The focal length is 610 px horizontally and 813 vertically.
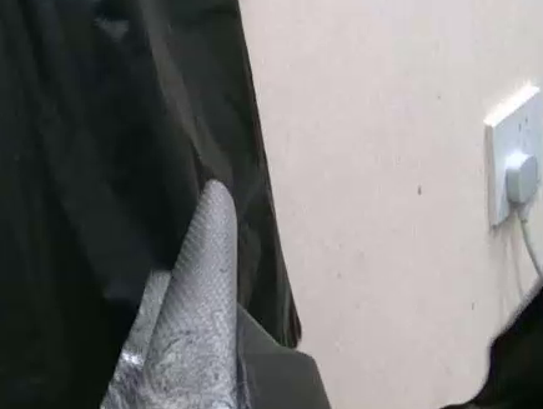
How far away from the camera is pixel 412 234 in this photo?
608 mm

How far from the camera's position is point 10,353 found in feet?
1.078

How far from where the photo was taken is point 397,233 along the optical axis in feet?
1.949

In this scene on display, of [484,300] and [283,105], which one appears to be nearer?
[283,105]

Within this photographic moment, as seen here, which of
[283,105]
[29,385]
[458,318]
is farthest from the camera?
[458,318]

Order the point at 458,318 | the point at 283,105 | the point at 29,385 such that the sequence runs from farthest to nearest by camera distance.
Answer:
the point at 458,318, the point at 283,105, the point at 29,385

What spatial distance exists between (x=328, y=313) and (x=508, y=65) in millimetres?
274

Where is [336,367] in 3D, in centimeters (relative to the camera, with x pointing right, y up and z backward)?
(5.8, -11.2, -56.6)

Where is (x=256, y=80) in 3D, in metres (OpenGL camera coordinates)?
(-0.013, 0.068, -0.464)

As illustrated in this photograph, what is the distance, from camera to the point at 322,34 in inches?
19.66

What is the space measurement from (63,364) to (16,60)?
5.16 inches

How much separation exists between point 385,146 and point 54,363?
1.104 feet

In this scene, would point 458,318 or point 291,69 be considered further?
point 458,318

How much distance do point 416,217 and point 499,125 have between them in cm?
12.7

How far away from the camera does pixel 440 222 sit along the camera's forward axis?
24.89 inches

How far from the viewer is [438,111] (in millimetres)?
604

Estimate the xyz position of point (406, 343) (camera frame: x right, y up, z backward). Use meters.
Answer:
(0.132, -0.105, -0.627)

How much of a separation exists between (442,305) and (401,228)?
0.101m

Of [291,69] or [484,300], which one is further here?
[484,300]

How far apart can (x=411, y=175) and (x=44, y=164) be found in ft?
1.210

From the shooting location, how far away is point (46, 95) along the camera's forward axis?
1.049ft

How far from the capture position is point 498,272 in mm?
710

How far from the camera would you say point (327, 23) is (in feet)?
1.645
